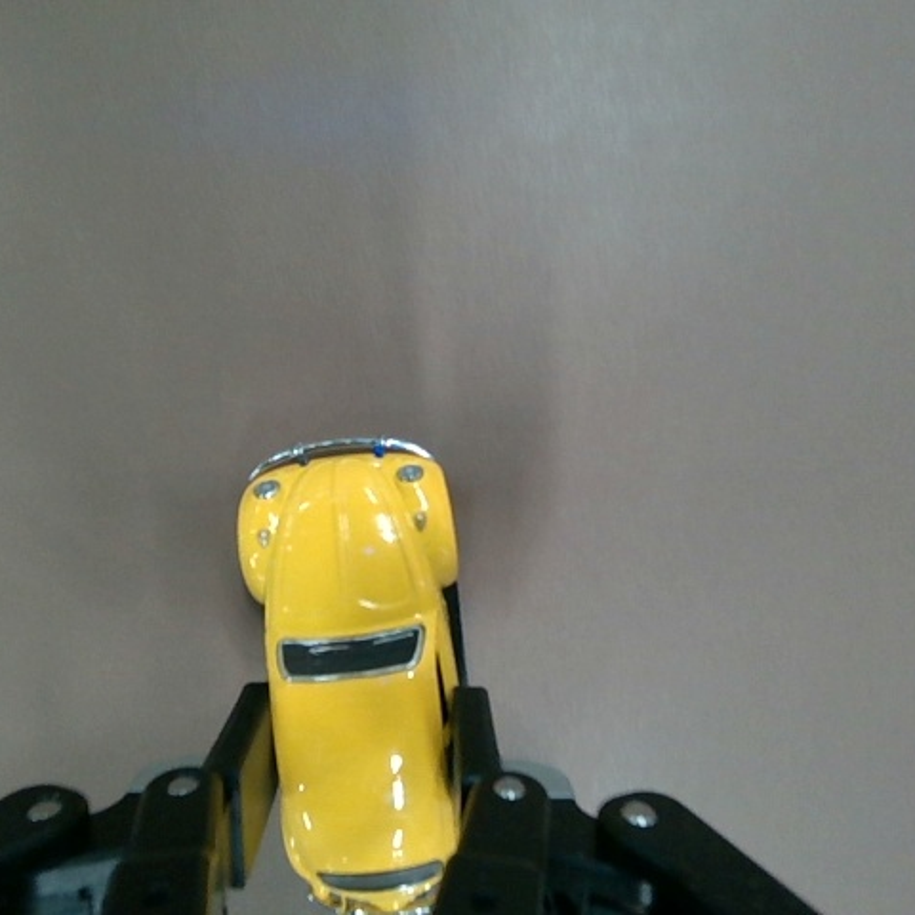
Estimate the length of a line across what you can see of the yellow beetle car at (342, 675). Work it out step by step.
True size: about 3.8 cm
Edge pixels: (269, 677), (456, 674)
Size in the image = sqrt((456 - 269)^2 + (677 - 674)^2) = 187 px
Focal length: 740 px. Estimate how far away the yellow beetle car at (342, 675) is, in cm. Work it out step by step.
Distance from the camera = focal length * true size / size in the image = 740 * 3.8 / 187 = 15.0 cm
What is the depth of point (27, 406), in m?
0.172
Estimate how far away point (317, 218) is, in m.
0.166
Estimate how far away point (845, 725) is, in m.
0.177
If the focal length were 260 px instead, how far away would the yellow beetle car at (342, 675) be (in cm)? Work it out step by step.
Distance from the camera = focal length * true size / size in the image = 260 * 3.8 / 187 = 5.3 cm
